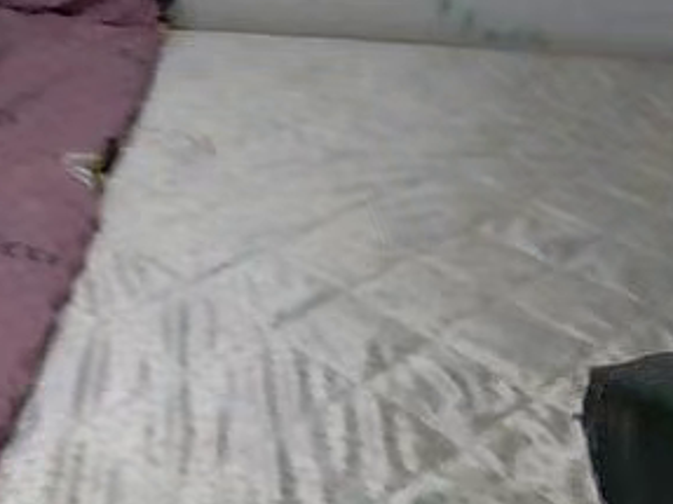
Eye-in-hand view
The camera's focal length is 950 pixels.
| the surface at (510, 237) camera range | 38.0 inches |
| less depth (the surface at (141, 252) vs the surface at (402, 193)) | the surface at (141, 252) |
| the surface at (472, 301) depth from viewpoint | 33.8 inches |
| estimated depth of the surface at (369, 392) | 28.8 inches |
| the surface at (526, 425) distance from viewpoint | 28.5 inches |
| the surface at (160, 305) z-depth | 31.2 inches |
